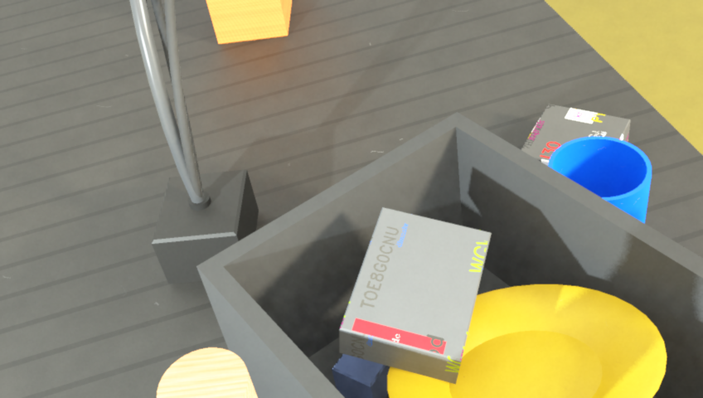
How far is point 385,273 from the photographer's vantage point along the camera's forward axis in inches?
17.54

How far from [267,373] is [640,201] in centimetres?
26.4

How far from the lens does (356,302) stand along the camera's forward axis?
17.06 inches

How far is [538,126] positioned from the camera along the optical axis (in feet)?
2.18

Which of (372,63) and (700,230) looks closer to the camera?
(700,230)

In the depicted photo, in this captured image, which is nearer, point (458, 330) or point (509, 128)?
point (458, 330)

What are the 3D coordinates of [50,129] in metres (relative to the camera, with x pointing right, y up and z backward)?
(-0.300, 0.069, -0.807)

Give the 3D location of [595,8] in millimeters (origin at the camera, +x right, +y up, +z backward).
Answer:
(760, 593, -2515)

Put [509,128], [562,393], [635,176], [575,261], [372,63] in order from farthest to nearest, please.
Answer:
[372,63] > [509,128] > [635,176] > [575,261] > [562,393]

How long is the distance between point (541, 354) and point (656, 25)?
86.77 inches

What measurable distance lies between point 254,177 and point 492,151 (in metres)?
0.27

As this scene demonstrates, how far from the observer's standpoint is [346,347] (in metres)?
0.44

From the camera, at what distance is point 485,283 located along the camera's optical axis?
576 millimetres

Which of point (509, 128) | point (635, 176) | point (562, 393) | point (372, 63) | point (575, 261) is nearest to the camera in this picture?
point (562, 393)

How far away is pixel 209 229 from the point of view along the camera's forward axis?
0.59 m

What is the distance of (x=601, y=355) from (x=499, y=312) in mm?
68

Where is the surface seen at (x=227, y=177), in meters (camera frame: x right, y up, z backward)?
(-0.097, 0.017, -0.635)

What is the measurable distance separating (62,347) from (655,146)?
49.1 cm

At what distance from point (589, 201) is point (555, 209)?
0.086 feet

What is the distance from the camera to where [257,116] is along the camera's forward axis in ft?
2.54

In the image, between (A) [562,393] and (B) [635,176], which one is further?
(B) [635,176]

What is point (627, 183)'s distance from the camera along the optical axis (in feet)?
1.87

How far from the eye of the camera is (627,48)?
7.648 ft
